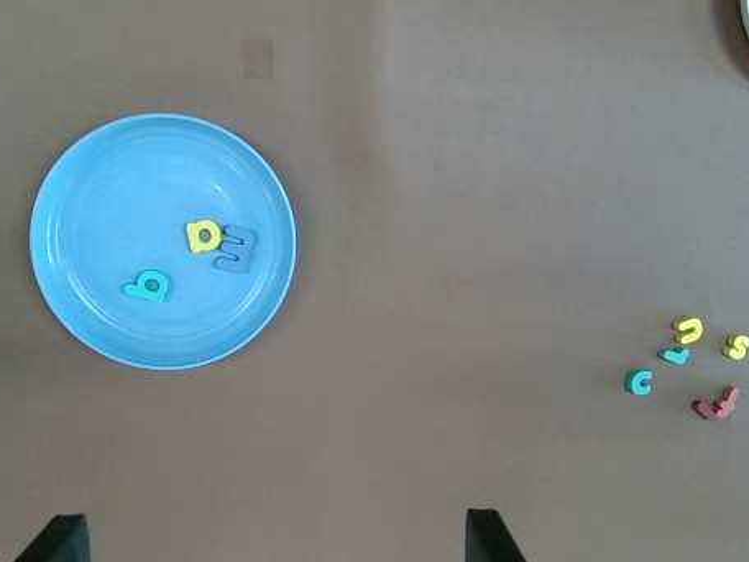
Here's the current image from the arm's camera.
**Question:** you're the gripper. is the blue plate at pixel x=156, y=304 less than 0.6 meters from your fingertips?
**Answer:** Yes

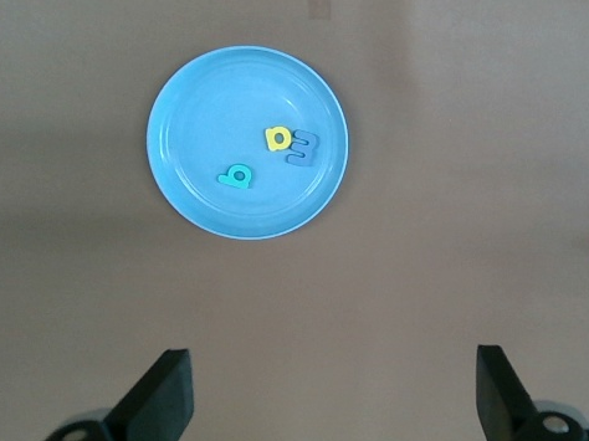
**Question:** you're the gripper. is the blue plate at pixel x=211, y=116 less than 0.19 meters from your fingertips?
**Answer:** No

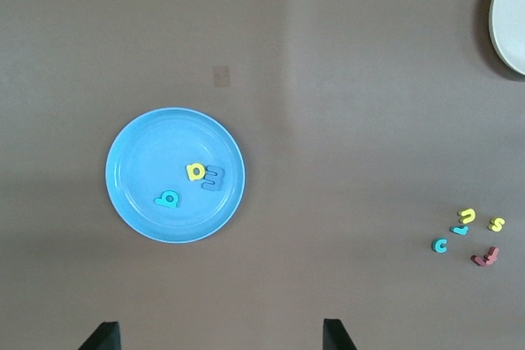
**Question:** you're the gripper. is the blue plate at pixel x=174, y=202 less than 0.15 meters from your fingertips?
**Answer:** No

